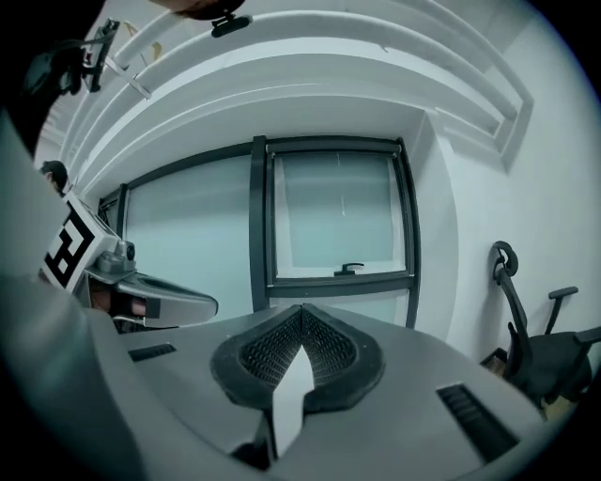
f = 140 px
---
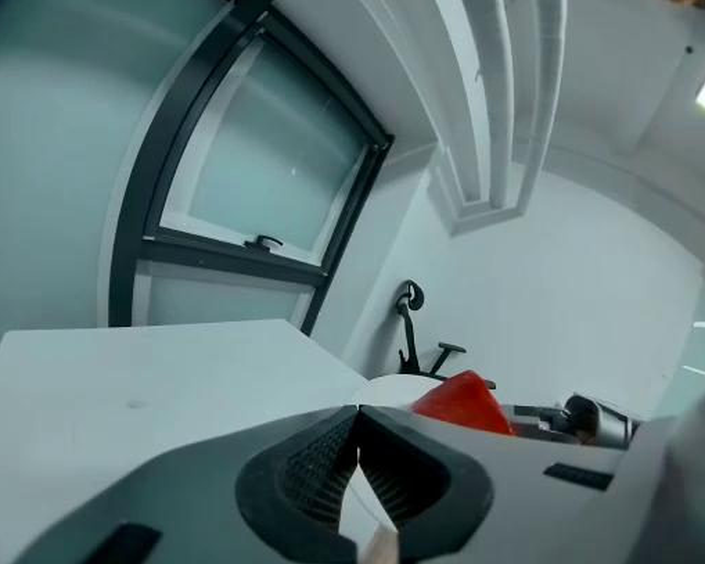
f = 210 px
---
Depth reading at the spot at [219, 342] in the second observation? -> 45.9 cm
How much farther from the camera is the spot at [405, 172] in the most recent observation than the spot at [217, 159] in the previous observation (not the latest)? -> 16.6 cm
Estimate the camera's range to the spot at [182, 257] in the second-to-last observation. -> 80.5 cm
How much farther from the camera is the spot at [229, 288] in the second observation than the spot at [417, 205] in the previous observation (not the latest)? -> 13.6 cm
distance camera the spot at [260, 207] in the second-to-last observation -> 70.7 cm
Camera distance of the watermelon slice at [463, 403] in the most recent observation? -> 11.5 cm
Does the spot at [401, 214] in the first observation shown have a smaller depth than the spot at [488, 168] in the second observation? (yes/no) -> yes
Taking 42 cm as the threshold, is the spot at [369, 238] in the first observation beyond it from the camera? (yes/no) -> yes
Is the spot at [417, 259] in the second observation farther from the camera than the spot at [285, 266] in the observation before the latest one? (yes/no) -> yes
